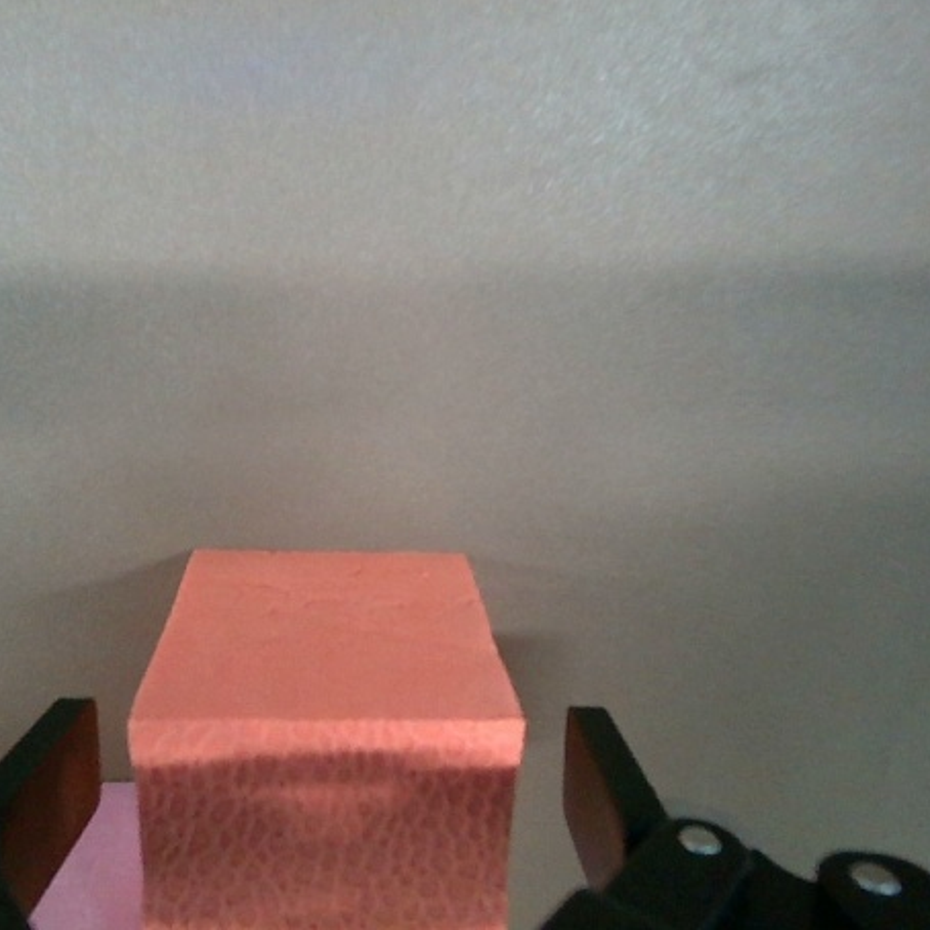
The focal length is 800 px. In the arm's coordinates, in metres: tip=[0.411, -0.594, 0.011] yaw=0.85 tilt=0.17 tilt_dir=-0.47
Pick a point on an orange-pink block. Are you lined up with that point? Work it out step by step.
Orange-pink block: pixel (324, 730)
Going straight down, the gripper lands at: (333, 747)
Error right in the image ≈ 0.001 m
Error up in the image ≈ 0.034 m
Image right, in the arm's axes = (cos(yaw), sin(yaw)) = (cos(0.85), sin(0.85)) = (0.660, 0.751)
Image up, in the arm's axes = (-sin(yaw), cos(yaw)) = (-0.751, 0.660)
Move = error right · image right + error up · image up = 0.001 · (0.660, 0.751) + 0.034 · (-0.751, 0.660) = (-0.025, 0.023) m
Target = tip + move = (0.411, -0.594) + (-0.025, 0.023) = (0.386, -0.571) m
Distance to move = √((-0.025)² + 0.023²) = 0.034 m
Lined up (within 0.02 m)? 0.034 ≥ 0.02, so no
